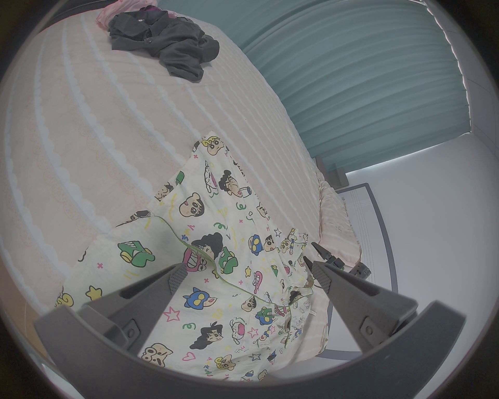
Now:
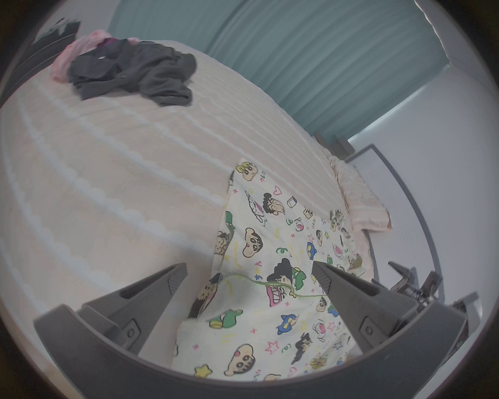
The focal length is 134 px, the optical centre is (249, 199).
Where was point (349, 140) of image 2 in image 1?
[347, 174]
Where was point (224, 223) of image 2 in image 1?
[175, 178]
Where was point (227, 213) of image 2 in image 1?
[180, 172]
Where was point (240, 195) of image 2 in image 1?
[198, 162]
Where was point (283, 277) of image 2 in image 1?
[207, 247]
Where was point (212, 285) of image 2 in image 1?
[137, 217]
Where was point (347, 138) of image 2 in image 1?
[346, 171]
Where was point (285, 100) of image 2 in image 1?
[299, 116]
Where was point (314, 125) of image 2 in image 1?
[318, 149]
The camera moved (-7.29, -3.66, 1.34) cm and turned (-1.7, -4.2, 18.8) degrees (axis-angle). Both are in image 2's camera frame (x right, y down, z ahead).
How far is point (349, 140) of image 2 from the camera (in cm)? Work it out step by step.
Same point in image 1: (347, 174)
Lens distortion: too large to triangulate
Depth by eye ≈ 130.1 cm
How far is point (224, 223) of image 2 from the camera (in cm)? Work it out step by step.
Same point in image 1: (175, 178)
Lens distortion: too large to triangulate
Depth by eye ≈ 19.0 cm
